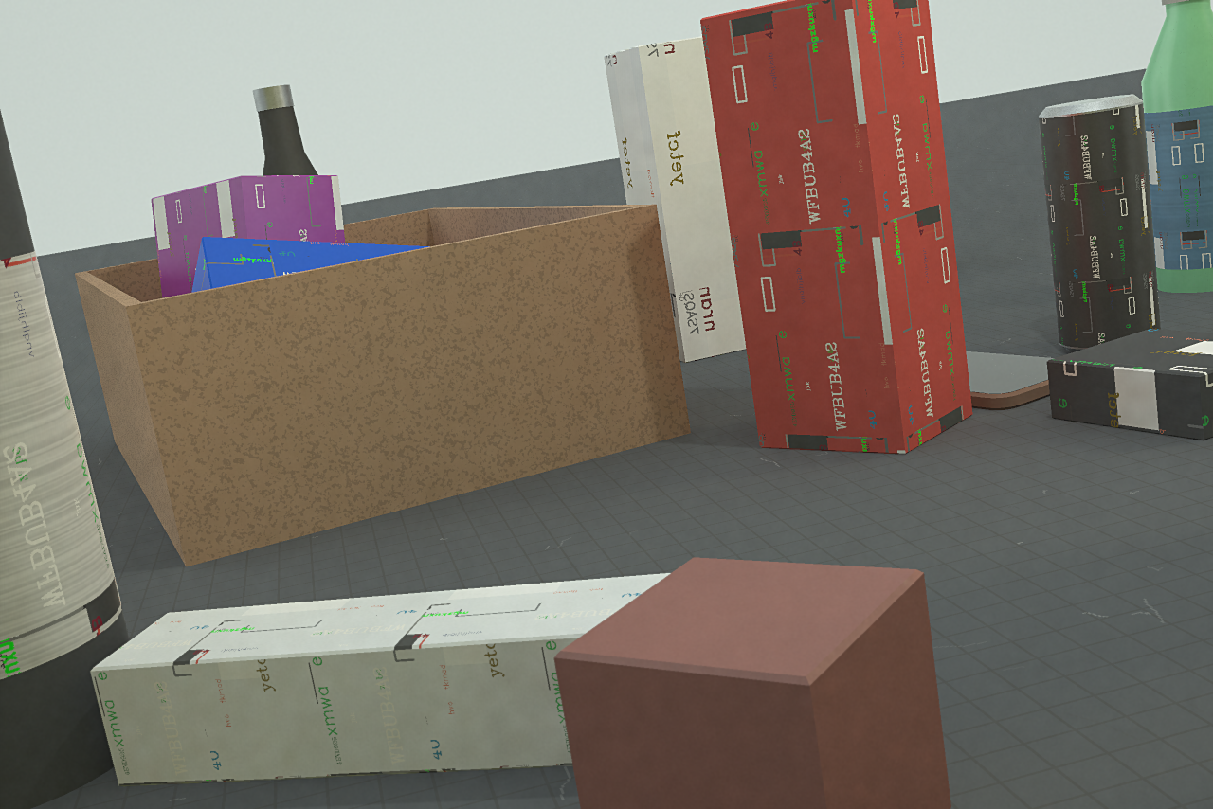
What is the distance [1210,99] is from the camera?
845mm

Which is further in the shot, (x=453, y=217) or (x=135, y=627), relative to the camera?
(x=453, y=217)

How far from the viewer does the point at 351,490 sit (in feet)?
2.13

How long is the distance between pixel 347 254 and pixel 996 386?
1.132 feet

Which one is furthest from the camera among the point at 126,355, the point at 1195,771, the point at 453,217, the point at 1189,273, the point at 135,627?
the point at 453,217

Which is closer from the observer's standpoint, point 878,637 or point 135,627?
point 878,637

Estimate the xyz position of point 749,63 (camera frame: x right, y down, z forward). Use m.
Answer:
(0.064, -0.152, 0.616)

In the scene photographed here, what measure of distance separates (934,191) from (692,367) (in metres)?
0.29

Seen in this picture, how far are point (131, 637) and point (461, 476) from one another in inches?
7.27

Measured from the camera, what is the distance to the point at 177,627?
420 millimetres

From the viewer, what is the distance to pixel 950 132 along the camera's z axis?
3.25 m

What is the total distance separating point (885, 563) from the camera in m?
0.48

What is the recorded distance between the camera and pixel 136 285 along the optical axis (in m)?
0.95

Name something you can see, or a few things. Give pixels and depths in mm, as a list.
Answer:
- cube (759, 692): 265 mm
- box (352, 685): 379 mm

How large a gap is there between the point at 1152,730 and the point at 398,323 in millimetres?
405

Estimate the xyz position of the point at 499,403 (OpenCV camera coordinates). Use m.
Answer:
(-0.052, -0.001, 0.676)

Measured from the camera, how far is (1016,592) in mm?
440

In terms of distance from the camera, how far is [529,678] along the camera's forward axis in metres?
0.37
